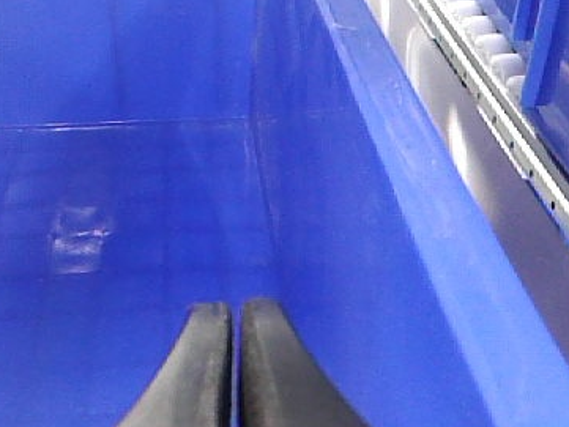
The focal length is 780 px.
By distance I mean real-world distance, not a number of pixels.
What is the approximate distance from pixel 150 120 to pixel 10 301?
0.188 metres

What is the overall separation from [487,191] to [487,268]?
30.6cm

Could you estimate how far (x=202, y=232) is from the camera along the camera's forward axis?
0.447m

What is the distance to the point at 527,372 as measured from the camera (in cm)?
15.0

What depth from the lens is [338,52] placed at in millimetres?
261

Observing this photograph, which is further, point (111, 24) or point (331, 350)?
point (111, 24)

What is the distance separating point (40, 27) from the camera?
491mm

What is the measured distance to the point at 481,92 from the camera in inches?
24.37

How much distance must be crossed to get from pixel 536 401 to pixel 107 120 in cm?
43.9

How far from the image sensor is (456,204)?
0.633ft

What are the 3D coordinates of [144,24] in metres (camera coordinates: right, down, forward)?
(-0.091, -0.123, 0.498)

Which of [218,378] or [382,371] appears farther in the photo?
[382,371]

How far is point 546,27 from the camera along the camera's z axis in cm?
52.7

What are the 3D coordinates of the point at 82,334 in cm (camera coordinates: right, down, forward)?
(-9.8, 5.9, 38.1)

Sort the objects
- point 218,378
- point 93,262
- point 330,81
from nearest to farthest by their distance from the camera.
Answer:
point 218,378 → point 330,81 → point 93,262

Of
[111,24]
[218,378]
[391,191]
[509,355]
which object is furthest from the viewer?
[111,24]

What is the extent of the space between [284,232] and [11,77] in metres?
0.239

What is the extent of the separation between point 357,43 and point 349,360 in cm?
10.6

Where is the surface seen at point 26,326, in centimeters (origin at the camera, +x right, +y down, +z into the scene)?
(-12.8, 5.6, 38.4)

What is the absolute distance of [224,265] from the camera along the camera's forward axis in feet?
1.398

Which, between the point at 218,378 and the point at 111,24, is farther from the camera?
the point at 111,24

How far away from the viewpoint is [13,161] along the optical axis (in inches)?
19.62
